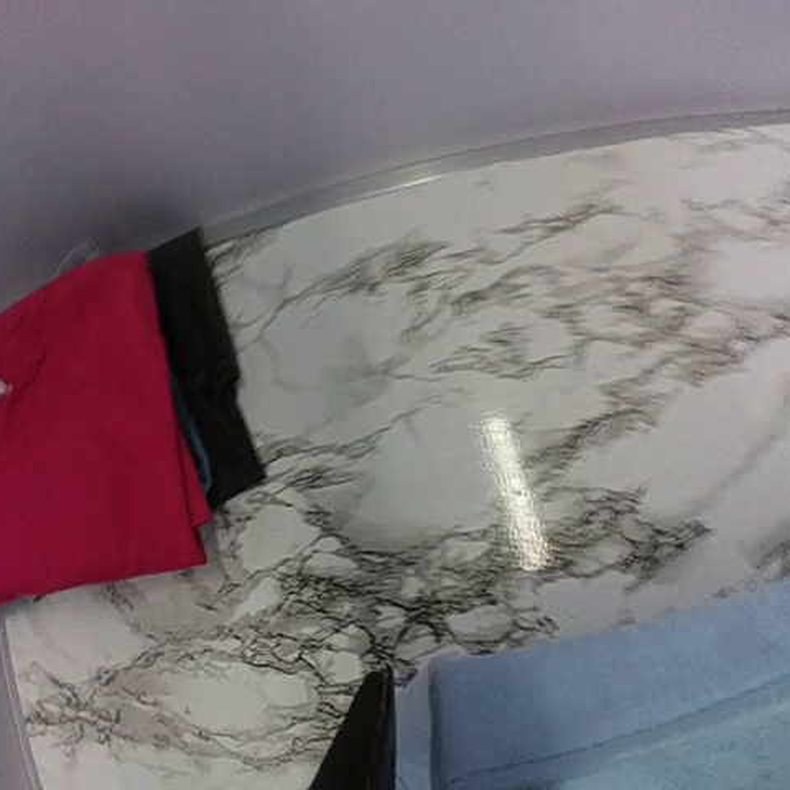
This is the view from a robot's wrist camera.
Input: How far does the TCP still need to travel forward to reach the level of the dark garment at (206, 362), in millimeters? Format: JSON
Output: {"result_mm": 286}
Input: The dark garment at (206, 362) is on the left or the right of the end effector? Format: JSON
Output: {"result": "left"}
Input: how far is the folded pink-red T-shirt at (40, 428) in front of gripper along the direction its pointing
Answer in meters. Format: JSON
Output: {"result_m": 0.219}
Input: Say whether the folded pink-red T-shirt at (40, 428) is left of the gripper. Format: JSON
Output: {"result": true}
